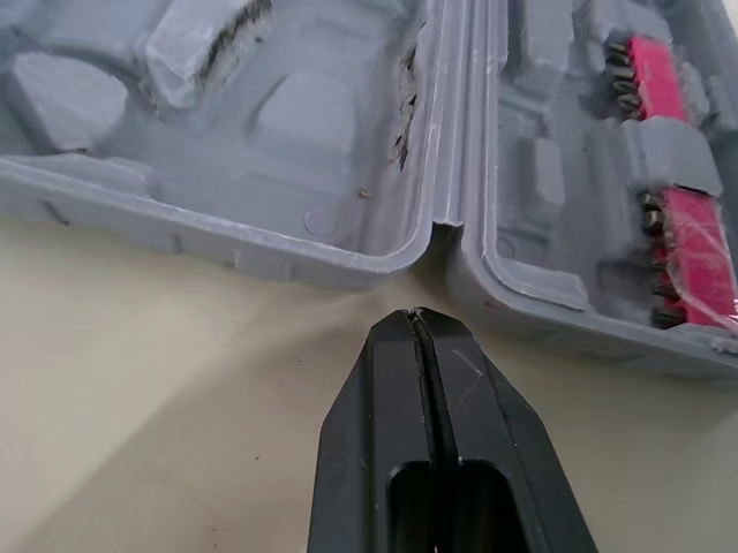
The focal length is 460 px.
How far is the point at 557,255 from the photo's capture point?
128 mm

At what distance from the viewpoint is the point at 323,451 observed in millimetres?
61

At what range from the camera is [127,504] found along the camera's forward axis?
0.267 ft

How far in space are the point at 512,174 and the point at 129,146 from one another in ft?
0.341

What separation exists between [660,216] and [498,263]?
2.53 inches

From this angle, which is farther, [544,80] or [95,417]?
[544,80]

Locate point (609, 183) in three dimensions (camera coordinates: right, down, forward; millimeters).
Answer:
(74, -30, 141)

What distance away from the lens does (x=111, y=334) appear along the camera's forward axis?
9.2 cm

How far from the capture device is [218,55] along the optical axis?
12.3cm

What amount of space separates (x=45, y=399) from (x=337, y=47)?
124 mm

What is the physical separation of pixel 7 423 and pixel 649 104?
0.198 meters

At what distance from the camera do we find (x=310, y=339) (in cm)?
10.2

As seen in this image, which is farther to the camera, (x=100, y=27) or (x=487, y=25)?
(x=487, y=25)

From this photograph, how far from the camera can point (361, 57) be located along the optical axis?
144 mm

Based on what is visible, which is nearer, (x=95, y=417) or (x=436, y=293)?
(x=95, y=417)

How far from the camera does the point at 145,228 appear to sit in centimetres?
9.2

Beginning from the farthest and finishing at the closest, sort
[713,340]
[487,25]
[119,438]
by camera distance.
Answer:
[487,25] > [713,340] > [119,438]

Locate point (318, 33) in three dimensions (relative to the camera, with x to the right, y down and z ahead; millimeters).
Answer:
(-18, -78, 143)

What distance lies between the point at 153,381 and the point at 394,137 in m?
0.086

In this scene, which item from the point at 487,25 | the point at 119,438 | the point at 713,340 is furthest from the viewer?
the point at 487,25

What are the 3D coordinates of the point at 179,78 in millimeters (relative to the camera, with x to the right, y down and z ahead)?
(-50, -51, 114)

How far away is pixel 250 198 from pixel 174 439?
0.058 metres

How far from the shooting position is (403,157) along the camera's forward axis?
0.389 ft
